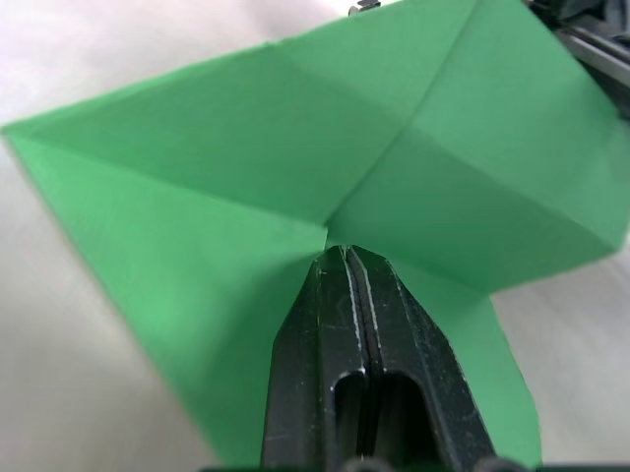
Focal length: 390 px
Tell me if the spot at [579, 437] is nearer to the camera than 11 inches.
Yes
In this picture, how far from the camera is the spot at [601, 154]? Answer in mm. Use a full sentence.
Looking through the camera, the spot at [601, 154] is about 107 millimeters away.
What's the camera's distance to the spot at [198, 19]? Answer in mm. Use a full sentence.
The distance between the lens and the spot at [198, 19] is 141 millimeters.
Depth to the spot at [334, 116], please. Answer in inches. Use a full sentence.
Measured from the camera, the spot at [334, 116] is 3.3 inches away.
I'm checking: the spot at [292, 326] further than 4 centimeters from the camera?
Yes
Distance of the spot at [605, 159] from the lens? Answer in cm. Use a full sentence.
The spot at [605, 159] is at a depth of 10.7 centimeters.
